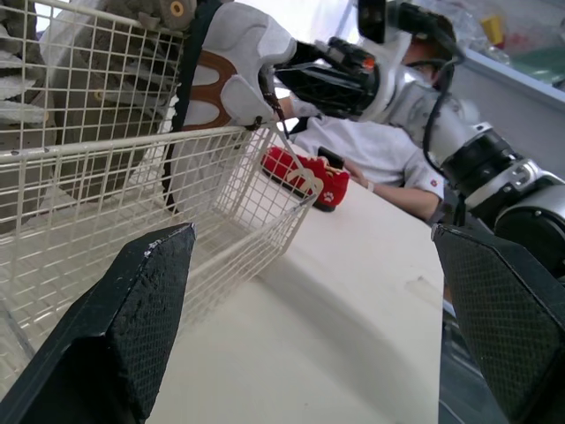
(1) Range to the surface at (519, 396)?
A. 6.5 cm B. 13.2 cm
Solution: A.
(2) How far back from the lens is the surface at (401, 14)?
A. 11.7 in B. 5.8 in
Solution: A.
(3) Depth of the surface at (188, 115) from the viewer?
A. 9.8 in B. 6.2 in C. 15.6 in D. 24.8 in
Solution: A.
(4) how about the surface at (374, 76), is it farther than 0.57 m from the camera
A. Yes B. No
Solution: B.
